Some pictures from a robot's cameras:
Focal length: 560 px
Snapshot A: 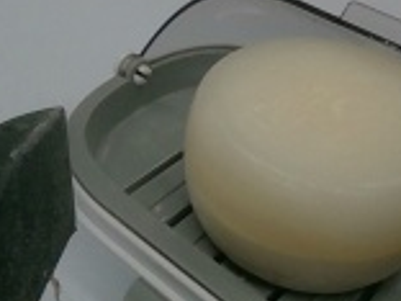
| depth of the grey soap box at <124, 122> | 17.1 centimeters. |
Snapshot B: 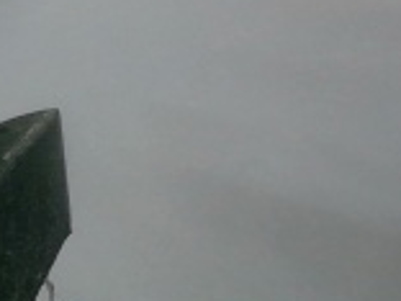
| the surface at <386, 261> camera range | 12.4 centimeters. |
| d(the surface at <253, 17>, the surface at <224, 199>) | 6.0 centimeters. |
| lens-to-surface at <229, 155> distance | 14.9 centimeters. |
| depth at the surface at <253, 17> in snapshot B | 16.9 centimeters. |
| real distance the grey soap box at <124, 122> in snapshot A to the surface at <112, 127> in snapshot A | 0.5 centimeters. |
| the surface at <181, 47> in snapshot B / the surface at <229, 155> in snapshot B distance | 4.3 centimeters. |
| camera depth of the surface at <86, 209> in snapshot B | 15.5 centimeters. |
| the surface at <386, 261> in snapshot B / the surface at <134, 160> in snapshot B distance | 7.2 centimeters. |
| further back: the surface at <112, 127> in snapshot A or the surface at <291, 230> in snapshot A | The surface at <112, 127> in snapshot A. |
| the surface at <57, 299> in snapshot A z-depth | 19.9 centimeters. |
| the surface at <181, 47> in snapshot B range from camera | 17.2 centimeters. |
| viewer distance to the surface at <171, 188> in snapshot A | 15.9 centimeters. |
